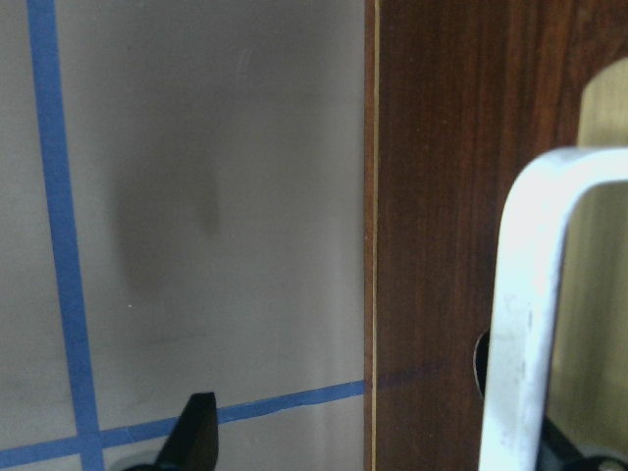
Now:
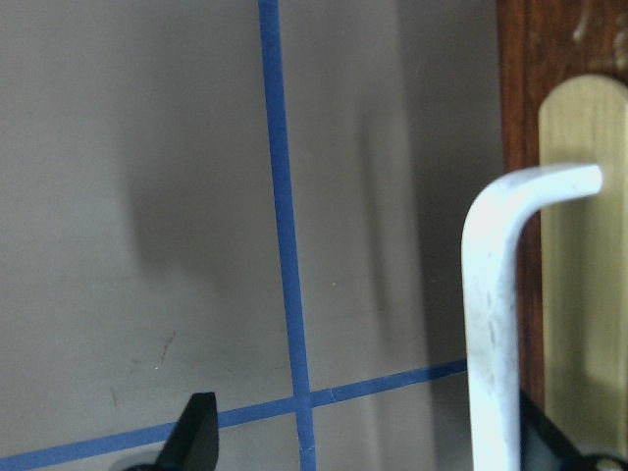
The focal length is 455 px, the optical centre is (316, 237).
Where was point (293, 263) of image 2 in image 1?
[75, 279]
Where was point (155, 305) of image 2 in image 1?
out of view
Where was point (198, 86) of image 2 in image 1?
out of view
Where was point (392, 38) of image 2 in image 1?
[209, 19]
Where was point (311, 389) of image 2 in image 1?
[101, 427]
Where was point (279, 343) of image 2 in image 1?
[56, 374]
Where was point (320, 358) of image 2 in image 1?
[113, 392]
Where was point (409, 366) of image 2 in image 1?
[229, 401]
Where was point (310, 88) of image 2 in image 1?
[97, 69]
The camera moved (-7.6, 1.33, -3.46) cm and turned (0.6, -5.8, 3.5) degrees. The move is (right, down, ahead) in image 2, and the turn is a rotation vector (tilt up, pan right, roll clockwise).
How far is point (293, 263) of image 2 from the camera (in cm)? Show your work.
Match in image 1: (75, 279)
Lens distortion: small
With the camera's turn undone = (75, 279) rotated by (-0.6, 5.8, -3.5) degrees = (134, 294)
Disparity in x = 134 - 293 = -159 px
Pixels from centre = 134 - 316 = -182 px
Depth = (focal length * move right - pixels from centre * move ahead) / disparity = (455 * (-7.6) - (-182) * (-3.46)) / (-159) = (-3458 - 629.72) / (-159) = -4087.72 / (-159) = 25.7 cm
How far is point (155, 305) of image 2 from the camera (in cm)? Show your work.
Match in image 1: out of view, so can't triangulate
Depth ~ 23.9 cm
